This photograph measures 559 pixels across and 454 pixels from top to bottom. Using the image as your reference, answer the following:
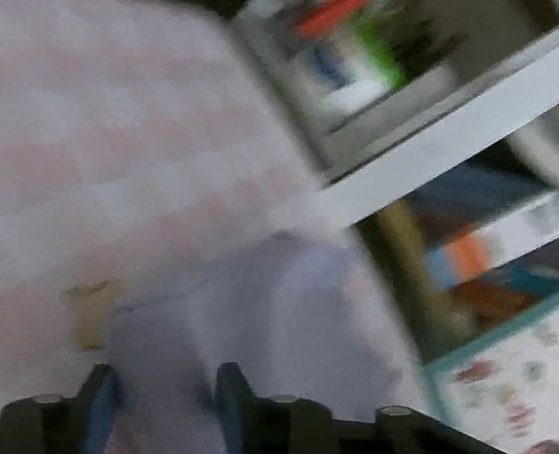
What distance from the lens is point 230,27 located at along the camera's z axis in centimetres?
51.0

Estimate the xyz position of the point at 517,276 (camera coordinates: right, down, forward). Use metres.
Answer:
(0.259, 0.048, 0.512)

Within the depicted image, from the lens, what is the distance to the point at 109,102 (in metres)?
0.257

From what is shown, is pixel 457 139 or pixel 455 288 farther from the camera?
pixel 455 288

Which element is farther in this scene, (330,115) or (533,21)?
(533,21)

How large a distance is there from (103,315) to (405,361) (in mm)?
328

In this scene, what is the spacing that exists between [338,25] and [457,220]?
232mm

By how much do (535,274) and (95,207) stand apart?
0.463m

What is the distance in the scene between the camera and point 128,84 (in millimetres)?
280

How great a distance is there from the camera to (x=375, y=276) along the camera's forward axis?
18.74 inches

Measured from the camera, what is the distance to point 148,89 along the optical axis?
11.70 inches

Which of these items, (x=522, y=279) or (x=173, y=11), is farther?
(x=522, y=279)

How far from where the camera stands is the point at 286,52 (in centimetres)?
54.1

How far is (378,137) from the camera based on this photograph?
519 mm

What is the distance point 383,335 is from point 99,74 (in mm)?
306

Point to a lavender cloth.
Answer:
(239, 314)

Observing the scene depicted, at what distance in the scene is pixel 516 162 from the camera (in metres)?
0.503

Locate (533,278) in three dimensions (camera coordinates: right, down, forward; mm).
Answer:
(276, 51, 505)
